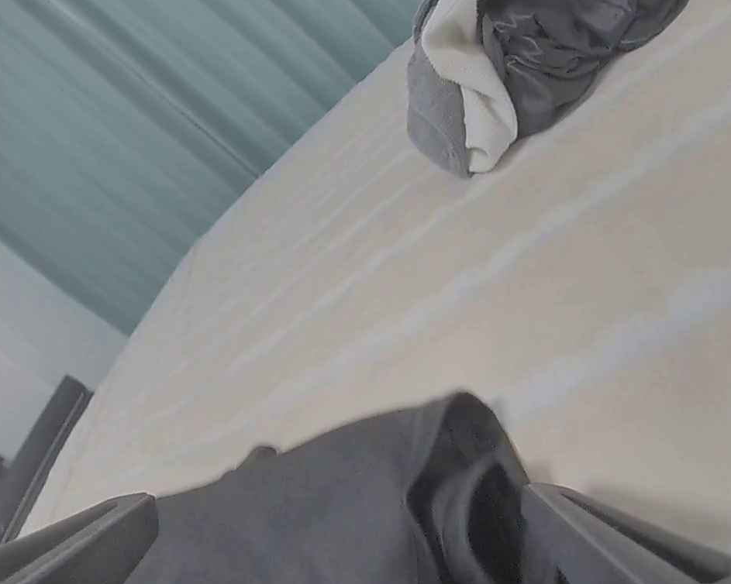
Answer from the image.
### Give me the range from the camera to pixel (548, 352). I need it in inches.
about 5.6 in

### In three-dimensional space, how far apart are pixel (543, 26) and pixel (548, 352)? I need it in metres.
about 0.195 m

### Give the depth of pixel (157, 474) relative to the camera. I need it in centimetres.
about 33.6 cm

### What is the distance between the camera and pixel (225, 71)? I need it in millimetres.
about 1415 mm

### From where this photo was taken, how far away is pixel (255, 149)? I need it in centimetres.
about 163.3 cm

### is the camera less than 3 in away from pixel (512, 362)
no

